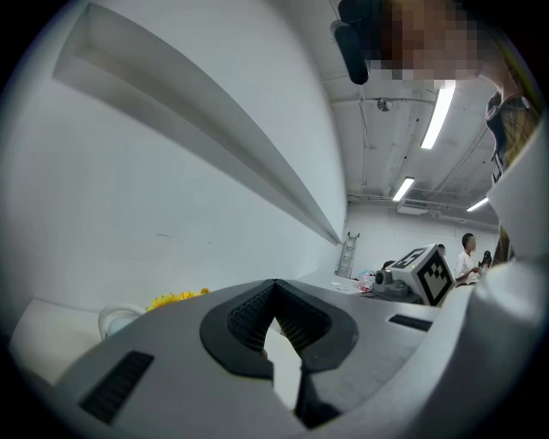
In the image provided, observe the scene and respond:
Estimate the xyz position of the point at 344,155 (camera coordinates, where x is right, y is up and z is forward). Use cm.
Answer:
(142.0, 126.0, 228.6)

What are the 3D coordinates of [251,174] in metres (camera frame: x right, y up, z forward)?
(-0.107, 0.206, 0.594)

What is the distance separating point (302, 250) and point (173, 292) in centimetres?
112.2

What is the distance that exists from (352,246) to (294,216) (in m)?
3.841

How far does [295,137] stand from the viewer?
23.44 inches

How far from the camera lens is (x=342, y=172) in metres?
2.331

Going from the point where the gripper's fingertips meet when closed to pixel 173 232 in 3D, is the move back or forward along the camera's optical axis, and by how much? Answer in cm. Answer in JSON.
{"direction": "forward", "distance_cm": 23.6}

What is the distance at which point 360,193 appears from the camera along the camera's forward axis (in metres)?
3.417

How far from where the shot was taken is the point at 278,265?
90.7cm

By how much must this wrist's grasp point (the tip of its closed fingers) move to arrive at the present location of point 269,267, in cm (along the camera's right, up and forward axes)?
(-3.7, -27.9, 70.9)

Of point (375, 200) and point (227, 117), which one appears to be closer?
point (227, 117)

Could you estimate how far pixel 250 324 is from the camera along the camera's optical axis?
68 mm

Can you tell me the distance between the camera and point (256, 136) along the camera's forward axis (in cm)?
43.3

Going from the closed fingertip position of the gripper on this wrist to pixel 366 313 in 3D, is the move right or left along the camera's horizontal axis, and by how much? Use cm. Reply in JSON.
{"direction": "right", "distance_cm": 3.7}

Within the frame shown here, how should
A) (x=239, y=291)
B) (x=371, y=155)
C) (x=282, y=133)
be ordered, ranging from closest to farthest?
1. (x=239, y=291)
2. (x=282, y=133)
3. (x=371, y=155)

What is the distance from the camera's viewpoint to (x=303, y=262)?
1.345 meters

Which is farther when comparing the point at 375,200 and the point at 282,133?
the point at 375,200

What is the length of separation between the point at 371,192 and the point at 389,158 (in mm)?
1568

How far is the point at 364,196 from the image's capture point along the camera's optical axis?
3511 millimetres

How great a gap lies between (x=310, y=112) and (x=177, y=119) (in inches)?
33.24

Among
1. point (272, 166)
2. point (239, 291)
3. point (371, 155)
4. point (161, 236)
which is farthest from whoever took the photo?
point (371, 155)

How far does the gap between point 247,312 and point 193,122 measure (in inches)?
20.67

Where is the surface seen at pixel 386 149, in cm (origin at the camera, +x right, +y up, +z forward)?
(218.0, 132.7, 187.0)

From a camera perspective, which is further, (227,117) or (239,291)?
(227,117)

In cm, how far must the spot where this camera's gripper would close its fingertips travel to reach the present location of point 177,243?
40.7

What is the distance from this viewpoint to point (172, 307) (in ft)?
0.167

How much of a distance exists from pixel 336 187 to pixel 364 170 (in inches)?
54.86
